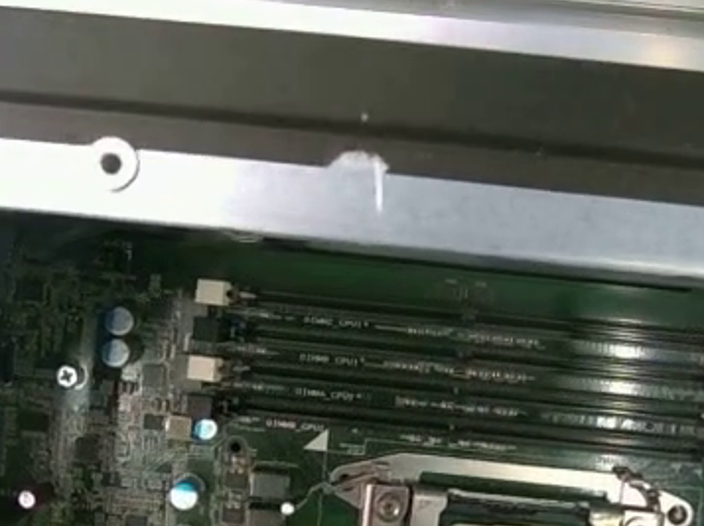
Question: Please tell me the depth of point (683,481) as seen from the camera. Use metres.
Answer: 0.226

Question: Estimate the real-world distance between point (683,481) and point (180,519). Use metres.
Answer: 0.146

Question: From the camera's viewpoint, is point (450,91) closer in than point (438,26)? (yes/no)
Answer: Yes.

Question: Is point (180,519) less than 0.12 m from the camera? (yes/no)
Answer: No.

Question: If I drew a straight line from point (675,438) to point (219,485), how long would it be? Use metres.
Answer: 0.131

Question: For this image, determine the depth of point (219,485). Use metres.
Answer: 0.220

